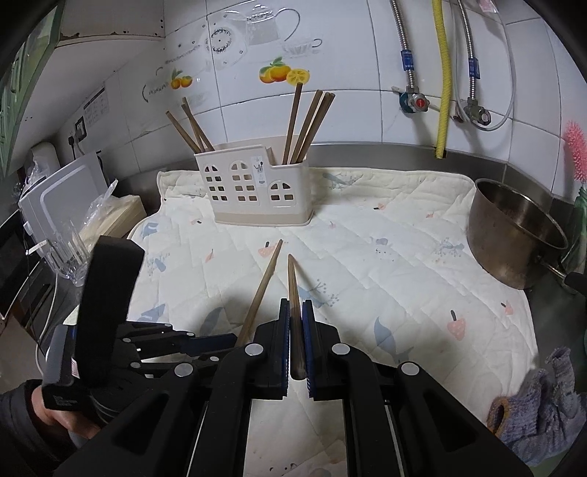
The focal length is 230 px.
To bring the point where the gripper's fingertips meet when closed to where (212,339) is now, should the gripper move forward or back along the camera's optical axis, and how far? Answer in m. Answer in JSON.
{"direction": "forward", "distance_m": 0.060}

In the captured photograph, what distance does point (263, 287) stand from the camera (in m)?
0.27

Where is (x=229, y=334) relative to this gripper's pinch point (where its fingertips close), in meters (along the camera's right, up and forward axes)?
(-0.063, -0.047, 0.077)

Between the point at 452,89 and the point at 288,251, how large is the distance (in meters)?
0.43

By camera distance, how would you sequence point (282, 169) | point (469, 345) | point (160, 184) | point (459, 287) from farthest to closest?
point (160, 184), point (282, 169), point (459, 287), point (469, 345)

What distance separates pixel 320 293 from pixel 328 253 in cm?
7.4

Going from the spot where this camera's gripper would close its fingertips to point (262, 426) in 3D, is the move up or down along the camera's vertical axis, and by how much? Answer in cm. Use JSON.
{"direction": "down", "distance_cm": 10.6}

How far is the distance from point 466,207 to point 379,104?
265 mm

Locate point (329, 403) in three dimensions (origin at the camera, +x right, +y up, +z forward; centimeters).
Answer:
(3.0, -12.6, 15.1)

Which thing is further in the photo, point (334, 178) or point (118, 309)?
point (334, 178)

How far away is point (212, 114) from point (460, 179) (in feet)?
1.79

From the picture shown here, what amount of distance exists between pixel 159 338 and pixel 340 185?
1.284 ft

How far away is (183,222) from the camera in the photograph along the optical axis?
444mm

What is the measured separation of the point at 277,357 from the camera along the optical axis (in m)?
0.08

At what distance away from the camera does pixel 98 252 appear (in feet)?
0.25

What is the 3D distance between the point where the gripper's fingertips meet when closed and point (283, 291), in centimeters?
13.6

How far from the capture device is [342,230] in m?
0.35

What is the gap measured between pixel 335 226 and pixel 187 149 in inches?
16.21

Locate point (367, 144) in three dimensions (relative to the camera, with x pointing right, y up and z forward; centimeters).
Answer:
(14.4, 20.2, 38.2)

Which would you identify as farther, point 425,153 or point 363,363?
point 425,153

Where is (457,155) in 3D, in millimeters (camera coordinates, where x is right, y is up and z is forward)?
(329, 187, 333)

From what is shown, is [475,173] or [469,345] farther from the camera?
[475,173]

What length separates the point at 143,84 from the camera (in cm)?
37.2

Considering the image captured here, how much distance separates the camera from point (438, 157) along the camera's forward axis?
13.80 inches

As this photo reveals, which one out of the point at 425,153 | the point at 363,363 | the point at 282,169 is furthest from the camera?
the point at 425,153

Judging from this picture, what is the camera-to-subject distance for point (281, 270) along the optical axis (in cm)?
29.4

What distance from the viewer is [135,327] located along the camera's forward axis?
0.516 feet
